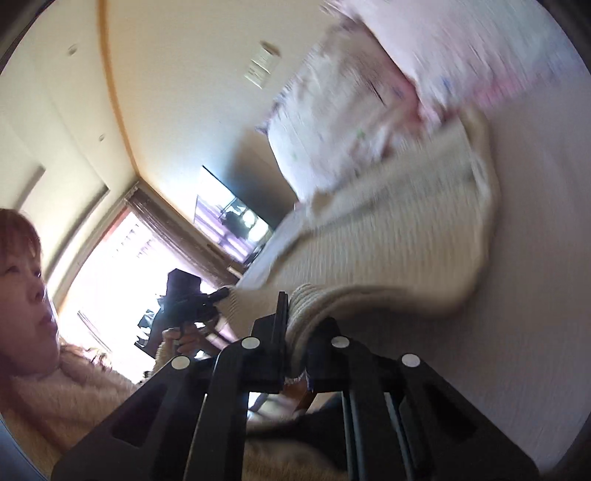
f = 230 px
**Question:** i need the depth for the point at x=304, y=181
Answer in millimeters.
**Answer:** Approximately 668 mm

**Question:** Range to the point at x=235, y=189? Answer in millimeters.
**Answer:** Approximately 1336 mm

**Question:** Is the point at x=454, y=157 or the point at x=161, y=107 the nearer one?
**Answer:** The point at x=454, y=157

